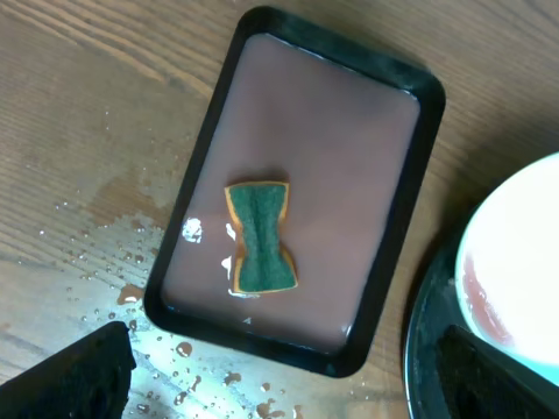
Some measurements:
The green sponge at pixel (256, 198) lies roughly 8.7 inches from the fingertips.
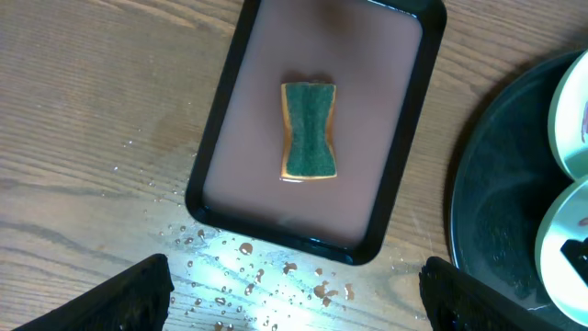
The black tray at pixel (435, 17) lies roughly 12.7 inches from the fingertips.
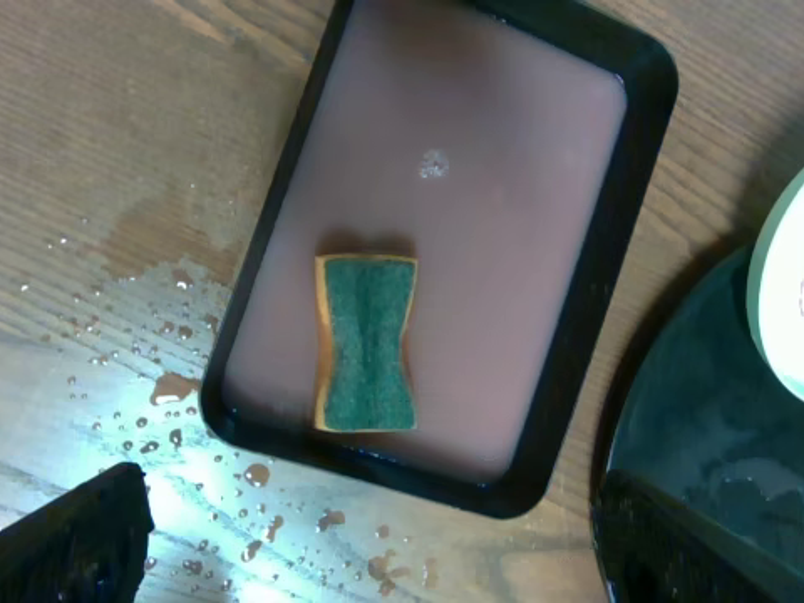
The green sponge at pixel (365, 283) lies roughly 7.4 inches from the fingertips.
